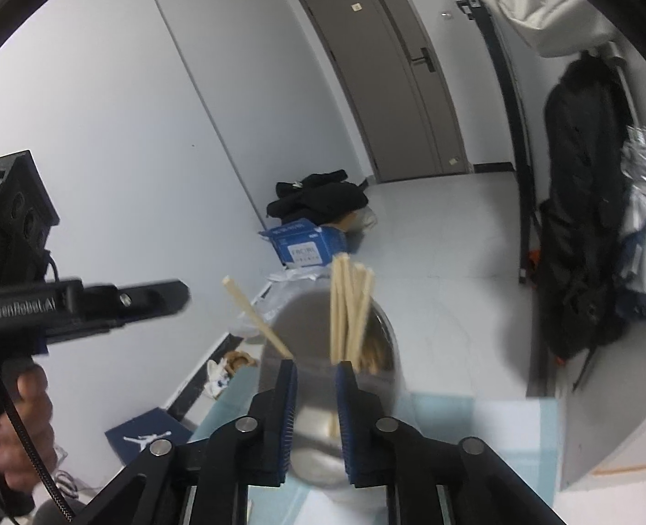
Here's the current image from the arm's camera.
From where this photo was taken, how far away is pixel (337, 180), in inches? 59.7 in
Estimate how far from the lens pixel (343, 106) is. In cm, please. 214.0 cm
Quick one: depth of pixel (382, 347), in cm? 15.8 cm
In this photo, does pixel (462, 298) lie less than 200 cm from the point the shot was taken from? yes
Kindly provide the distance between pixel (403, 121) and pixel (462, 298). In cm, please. 170.4 cm
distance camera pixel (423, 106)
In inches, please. 74.6 in
